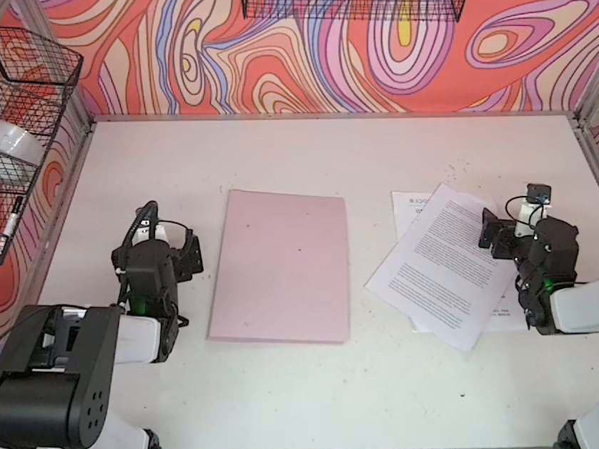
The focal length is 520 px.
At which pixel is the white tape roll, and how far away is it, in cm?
(1, 149), 73.0 cm
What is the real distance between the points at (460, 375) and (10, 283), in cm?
82.9
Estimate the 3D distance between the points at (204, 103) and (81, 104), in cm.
28.0
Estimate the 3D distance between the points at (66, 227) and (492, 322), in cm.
82.7
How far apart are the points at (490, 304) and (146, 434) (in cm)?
59.9
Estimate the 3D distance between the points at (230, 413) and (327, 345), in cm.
21.4
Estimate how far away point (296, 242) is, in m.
1.00
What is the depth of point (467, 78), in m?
1.21
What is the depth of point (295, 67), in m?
1.18
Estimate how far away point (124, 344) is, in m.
0.59
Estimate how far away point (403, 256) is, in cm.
99.9
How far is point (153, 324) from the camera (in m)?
0.67
